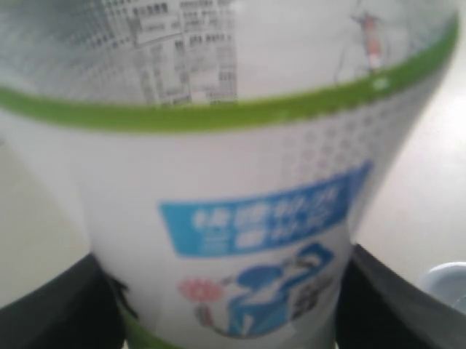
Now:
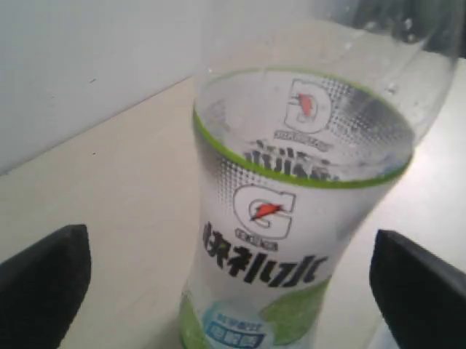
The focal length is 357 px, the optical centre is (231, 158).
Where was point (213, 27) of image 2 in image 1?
out of view
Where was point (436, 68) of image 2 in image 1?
out of view
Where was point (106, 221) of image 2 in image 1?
[40, 223]
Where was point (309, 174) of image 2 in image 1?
moved
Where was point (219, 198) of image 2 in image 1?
moved
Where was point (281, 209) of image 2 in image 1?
moved
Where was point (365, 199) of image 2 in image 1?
moved
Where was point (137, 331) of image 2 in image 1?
out of view
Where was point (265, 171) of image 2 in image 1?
moved
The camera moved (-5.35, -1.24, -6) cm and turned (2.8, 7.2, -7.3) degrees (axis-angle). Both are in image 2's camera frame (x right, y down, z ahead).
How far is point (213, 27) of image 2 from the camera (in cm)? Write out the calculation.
Match in image 1: out of view, so can't triangulate
Depth by eye ≈ 43.8 cm
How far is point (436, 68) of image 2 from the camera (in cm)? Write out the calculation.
Match in image 1: out of view, so can't triangulate
Depth by eye ≈ 56.0 cm
